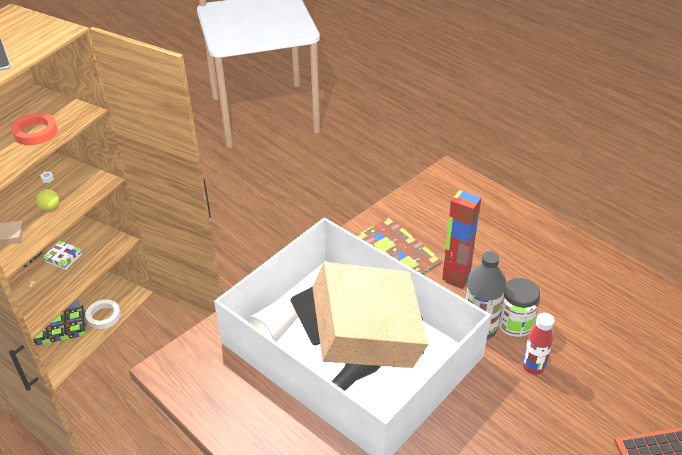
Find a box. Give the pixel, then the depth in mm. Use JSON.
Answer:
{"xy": [461, 238], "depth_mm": 1528}

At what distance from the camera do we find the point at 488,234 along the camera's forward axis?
173.5 centimetres

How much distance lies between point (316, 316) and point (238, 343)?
0.17 meters

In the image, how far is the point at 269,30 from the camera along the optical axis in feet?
10.26

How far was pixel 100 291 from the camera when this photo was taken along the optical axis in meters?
2.71

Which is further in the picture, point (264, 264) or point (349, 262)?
point (349, 262)

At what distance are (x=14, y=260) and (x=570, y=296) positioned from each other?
4.735 ft

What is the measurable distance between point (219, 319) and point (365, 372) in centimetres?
29.0

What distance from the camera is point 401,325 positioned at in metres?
1.35

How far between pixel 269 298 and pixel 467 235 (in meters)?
0.41

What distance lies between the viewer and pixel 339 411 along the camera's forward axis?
1.33 metres

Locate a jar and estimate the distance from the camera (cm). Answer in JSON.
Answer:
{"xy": [519, 307], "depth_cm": 146.6}

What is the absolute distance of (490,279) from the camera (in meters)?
1.42

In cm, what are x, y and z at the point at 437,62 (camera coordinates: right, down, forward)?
(46.5, -79.5, 381.0)

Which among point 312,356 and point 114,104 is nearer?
point 312,356

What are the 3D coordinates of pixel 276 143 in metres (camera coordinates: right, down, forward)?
(-0.273, -0.357, 3.344)

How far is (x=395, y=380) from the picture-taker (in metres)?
1.45

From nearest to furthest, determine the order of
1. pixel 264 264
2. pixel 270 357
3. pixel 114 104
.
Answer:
pixel 270 357, pixel 264 264, pixel 114 104

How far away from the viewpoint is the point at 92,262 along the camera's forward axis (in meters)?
2.46
